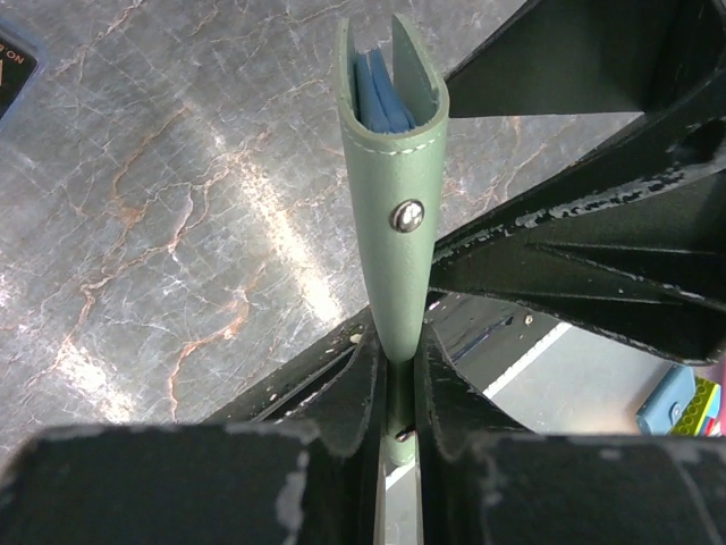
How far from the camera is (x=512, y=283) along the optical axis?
131mm

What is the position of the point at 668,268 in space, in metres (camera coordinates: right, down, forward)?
(0.074, -0.001, 0.112)

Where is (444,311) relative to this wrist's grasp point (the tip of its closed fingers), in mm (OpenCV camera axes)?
(57, 14, 261)

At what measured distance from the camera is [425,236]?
0.095 metres

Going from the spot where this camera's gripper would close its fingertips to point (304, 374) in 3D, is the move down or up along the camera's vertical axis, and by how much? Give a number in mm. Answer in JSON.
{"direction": "down", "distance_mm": 56}

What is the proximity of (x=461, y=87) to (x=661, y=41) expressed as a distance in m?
0.070

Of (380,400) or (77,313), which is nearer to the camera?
(380,400)

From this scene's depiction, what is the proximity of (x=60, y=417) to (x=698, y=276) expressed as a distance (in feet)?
1.044

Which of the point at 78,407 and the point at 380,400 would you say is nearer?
the point at 380,400

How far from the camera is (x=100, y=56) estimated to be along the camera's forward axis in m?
0.258

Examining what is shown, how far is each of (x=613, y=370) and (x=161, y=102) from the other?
0.539 metres

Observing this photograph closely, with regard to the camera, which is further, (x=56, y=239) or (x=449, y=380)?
(x=56, y=239)

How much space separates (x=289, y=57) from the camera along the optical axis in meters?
0.301

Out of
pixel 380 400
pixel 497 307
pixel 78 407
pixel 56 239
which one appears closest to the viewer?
pixel 380 400

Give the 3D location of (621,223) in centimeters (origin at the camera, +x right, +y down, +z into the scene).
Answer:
(6.0, -1.1, 10.9)

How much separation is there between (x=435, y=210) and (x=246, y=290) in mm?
248

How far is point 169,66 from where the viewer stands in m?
0.274

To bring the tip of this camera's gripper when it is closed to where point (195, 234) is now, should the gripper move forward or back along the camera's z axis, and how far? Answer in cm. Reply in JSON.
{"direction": "forward", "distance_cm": 15.2}

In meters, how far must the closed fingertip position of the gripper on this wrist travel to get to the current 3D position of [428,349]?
0.033

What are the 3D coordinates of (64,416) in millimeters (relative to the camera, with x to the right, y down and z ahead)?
(-167, 81, 292)

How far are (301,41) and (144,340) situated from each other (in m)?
0.202

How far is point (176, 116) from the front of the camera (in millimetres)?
281

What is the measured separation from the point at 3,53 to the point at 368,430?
24.2 centimetres

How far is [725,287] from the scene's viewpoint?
0.349 ft

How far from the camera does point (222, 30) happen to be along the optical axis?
0.281m

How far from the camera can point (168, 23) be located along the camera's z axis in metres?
0.268

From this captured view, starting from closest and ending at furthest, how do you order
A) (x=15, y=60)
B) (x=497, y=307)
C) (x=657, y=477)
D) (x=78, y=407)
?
(x=657, y=477) < (x=15, y=60) < (x=78, y=407) < (x=497, y=307)
